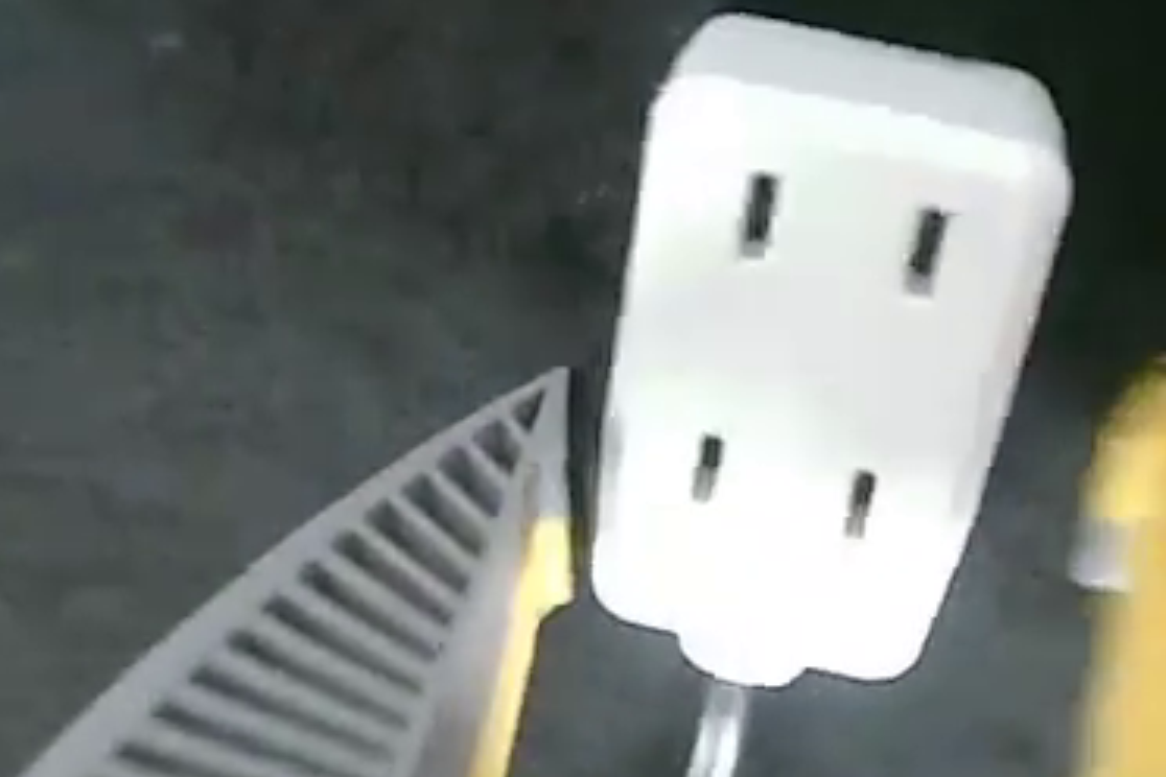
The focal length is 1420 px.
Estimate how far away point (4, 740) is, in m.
0.17
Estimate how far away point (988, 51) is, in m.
0.12
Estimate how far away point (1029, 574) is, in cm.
13.4
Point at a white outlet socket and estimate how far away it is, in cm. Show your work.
Location: (832, 346)
Edges: (598, 471), (963, 544)
Apparent size = sqrt((963 - 598)^2 + (544 - 471)^2) = 372 px
Real size ≈ 3.1 cm
Depth = focal length * real size / apparent size = 1420 * 3.1 / 372 = 11.8 cm
